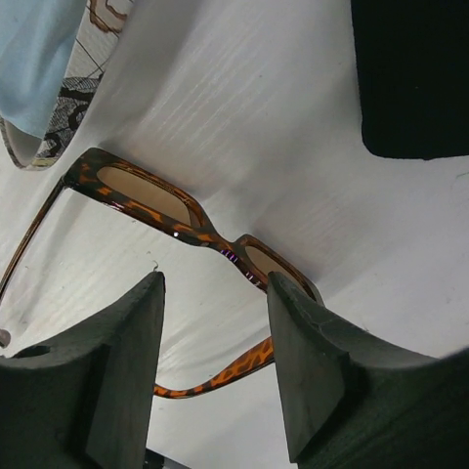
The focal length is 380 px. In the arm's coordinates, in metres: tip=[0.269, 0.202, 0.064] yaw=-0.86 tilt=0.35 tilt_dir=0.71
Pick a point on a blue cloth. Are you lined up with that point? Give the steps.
Blue cloth: pixel (23, 38)
Where the gripper would land: (216, 253)
Offset right in the picture ≈ -0.063 m
Offset up in the picture ≈ 0.083 m
Picture right, in the arm's axes = (cos(yaw), sin(yaw)) = (cos(-0.86), sin(-0.86)) = (0.652, -0.758)
Picture up, in the arm's axes = (-sin(yaw), cos(yaw)) = (0.758, 0.652)
Move = offset right × picture right + offset up × picture up = -0.063 × (0.652, -0.758) + 0.083 × (0.758, 0.652) = (0.022, 0.102) m
Target = tip + move = (0.269, 0.202) + (0.022, 0.102) = (0.291, 0.304) m
Distance to move = √(0.022² + 0.102²) = 0.104 m
Lined up (within 0.02 m)? 0.104 ≥ 0.02, so no
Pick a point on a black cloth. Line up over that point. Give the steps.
Black cloth: pixel (446, 65)
Where the gripper would land: (216, 253)
Offset right in the picture ≈ 0.086 m
Offset up in the picture ≈ 0.074 m
Picture right, in the arm's axes = (cos(yaw), sin(yaw)) = (cos(-0.86), sin(-0.86)) = (0.652, -0.758)
Picture up, in the arm's axes = (-sin(yaw), cos(yaw)) = (0.758, 0.652)
Move = offset right × picture right + offset up × picture up = 0.086 × (0.652, -0.758) + 0.074 × (0.758, 0.652) = (0.112, -0.017) m
Target = tip + move = (0.269, 0.202) + (0.112, -0.017) = (0.381, 0.185) m
Distance to move = √(0.112² + (-0.017)²) = 0.113 m
Lined up before moving (within 0.02 m)? 0.113 ≥ 0.02, so no
